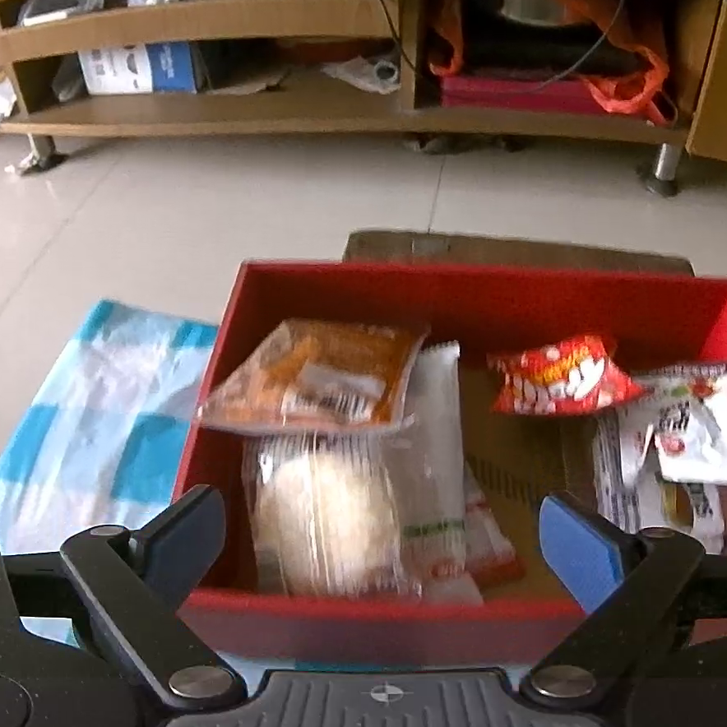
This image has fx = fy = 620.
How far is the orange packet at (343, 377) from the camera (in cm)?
26.4
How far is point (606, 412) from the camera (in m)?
0.285
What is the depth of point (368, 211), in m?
0.877
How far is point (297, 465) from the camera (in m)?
0.235
